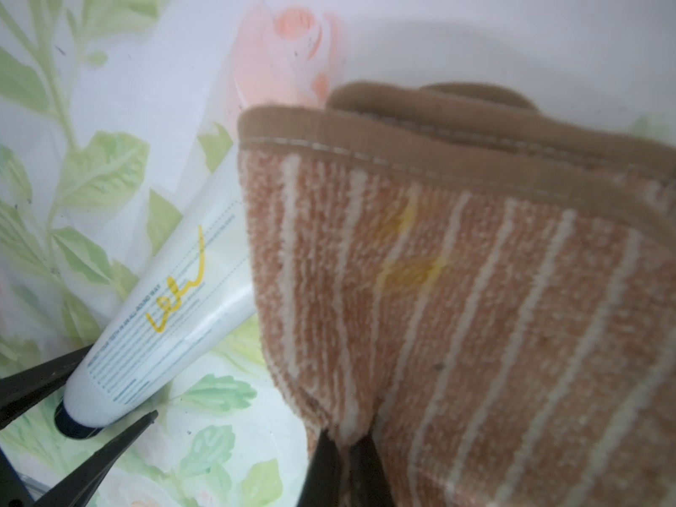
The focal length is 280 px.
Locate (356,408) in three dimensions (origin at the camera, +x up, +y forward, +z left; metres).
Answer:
(-0.041, 0.080, -0.005)

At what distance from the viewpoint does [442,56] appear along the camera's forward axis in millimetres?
84

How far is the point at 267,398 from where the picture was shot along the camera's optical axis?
14.7 cm

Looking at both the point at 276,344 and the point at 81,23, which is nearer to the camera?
the point at 276,344

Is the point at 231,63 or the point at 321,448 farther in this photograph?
the point at 231,63

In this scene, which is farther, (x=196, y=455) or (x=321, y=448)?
(x=196, y=455)

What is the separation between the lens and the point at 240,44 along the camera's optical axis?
0.099 meters

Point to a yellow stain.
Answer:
(410, 267)

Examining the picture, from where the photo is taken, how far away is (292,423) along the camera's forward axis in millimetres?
148

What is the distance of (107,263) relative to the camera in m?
0.144

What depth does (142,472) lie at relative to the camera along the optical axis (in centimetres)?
19.3

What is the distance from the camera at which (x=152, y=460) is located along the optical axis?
0.186 m

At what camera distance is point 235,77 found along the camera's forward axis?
0.103m

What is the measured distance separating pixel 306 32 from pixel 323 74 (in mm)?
12

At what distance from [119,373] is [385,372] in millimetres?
130

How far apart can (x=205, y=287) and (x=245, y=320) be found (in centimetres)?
2.1

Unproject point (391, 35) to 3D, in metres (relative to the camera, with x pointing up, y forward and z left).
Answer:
(0.061, 0.086, -0.016)

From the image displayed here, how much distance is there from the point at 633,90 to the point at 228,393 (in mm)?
192

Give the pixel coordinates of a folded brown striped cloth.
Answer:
[494,307]
